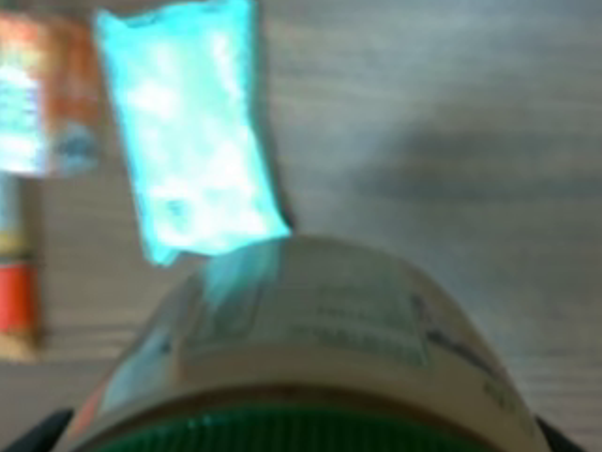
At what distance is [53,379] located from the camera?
0.37 meters

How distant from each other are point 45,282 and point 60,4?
15.7 cm

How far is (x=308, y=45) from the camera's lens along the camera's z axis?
296mm

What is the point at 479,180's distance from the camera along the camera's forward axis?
0.29 meters

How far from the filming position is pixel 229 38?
0.28m

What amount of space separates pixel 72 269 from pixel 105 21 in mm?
142

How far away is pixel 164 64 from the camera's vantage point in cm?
28.7

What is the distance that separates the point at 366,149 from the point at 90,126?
5.86 inches

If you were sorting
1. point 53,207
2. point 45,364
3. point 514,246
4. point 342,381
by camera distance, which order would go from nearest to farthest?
point 342,381
point 514,246
point 53,207
point 45,364

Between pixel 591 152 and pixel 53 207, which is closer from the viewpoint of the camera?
pixel 591 152

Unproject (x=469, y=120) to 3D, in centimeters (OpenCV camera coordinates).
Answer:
(8.0, -5.0, 28.8)

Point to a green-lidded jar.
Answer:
[308, 353]

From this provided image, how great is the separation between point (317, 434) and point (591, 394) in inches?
11.48

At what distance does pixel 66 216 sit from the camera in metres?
0.34

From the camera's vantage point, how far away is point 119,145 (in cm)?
32.8

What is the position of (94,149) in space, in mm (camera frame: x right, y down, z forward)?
(-113, -42, 332)

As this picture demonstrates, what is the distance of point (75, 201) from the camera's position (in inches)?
13.46
